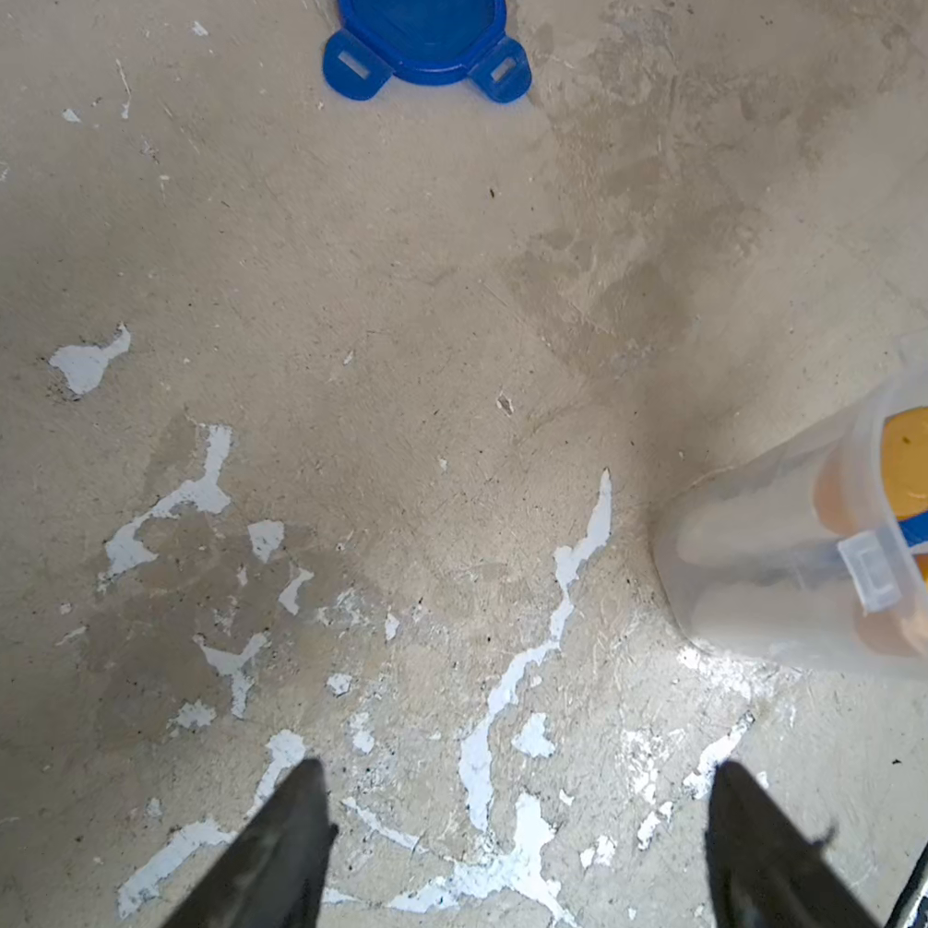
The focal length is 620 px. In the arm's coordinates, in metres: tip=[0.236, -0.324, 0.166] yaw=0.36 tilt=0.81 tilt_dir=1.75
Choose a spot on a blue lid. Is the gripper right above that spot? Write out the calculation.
Blue lid: pixel (422, 0)
Where the gripper would land: (445, 725)
Error right in the image ≈ -0.024 m
Error up in the image ≈ 0.324 m
Image right, in the arm's axes = (cos(yaw), sin(yaw)) = (cos(0.36), sin(0.36)) = (0.936, 0.352)
Image up, in the arm's axes = (-sin(yaw), cos(yaw)) = (-0.352, 0.936)
Move = error right * image right + error up * image up = -0.024 * (0.936, 0.352) + 0.324 * (-0.352, 0.936) = (-0.137, 0.295) m
New position = tip + move = (0.236, -0.324) + (-0.137, 0.295) = (0.099, -0.029) m
Distance to move = sqrt((-0.137)^2 + 0.295^2) = 0.325 m
Lined up (within 0.02 m)? 0.325 >= 0.02, so no
